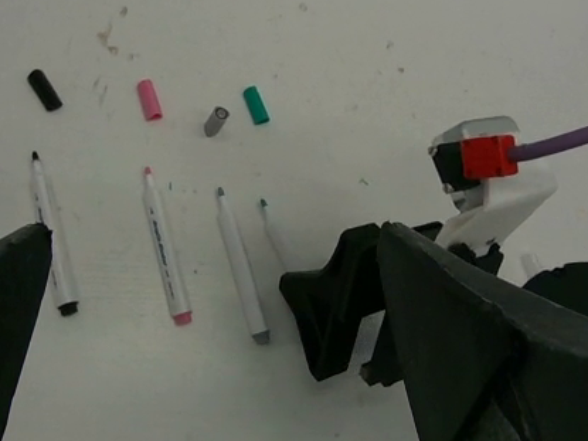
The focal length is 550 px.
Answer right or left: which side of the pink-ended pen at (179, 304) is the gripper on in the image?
right

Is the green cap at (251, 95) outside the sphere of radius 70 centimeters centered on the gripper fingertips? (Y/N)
N

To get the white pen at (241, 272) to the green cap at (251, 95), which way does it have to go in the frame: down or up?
up

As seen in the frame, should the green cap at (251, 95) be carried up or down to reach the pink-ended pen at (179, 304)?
down

